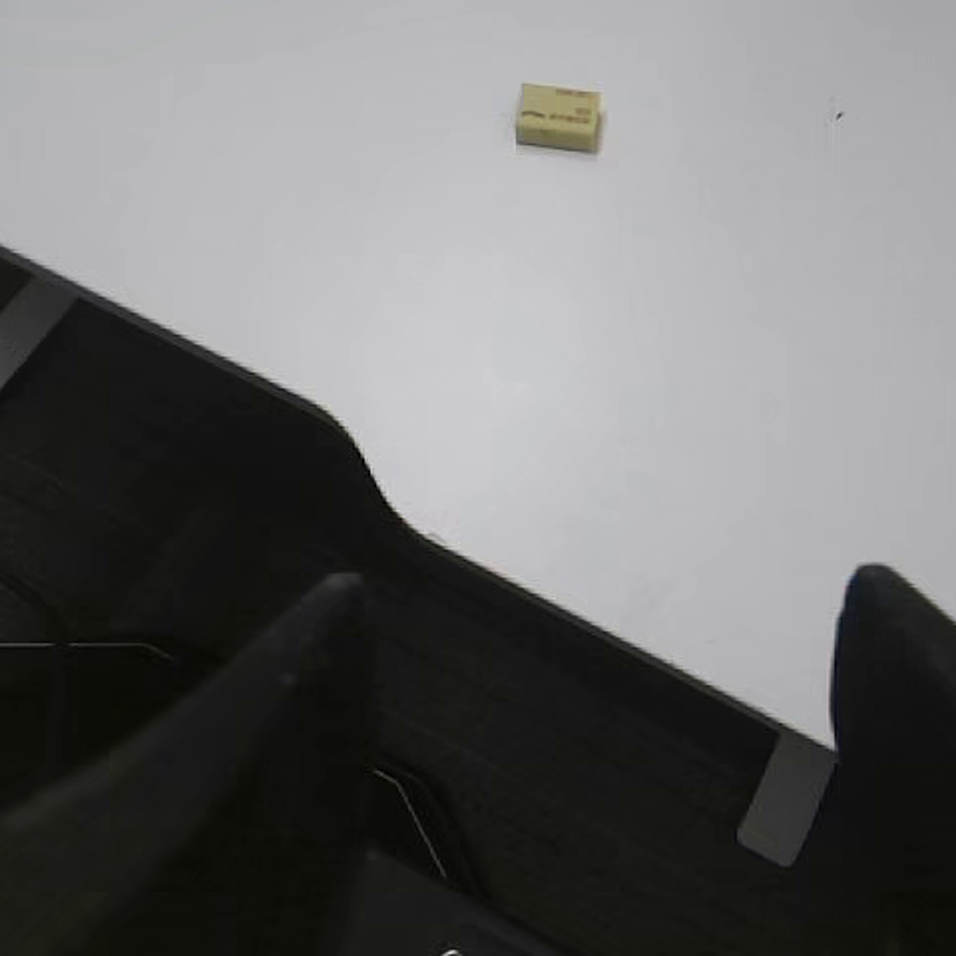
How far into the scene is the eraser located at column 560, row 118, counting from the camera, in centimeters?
38.0 centimeters

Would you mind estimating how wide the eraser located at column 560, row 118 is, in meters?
0.032 meters

